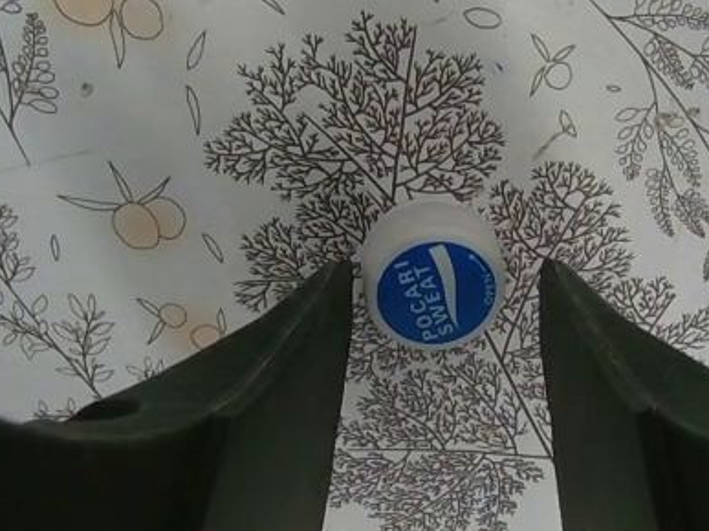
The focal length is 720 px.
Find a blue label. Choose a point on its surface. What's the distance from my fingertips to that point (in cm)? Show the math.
Where the fingertips would meet: at (444, 276), depth ~ 14.9 cm
Blue label: at (436, 290), depth ~ 14.4 cm
Ahead = object depth - fingertip depth = 14.4 - 14.9 = -0.5 cm
Right of the fingertips ~ -0.1 cm
Down from the fingertips ~ 0.2 cm
Straight-line distance = sqrt(ahead**2 + right**2 + down**2) = sqrt((-0.5)**2 + (-0.1)**2 + 0.2**2) = 0.5 cm
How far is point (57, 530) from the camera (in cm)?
4.2
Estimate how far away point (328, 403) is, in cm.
11.3
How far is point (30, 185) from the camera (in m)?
0.14
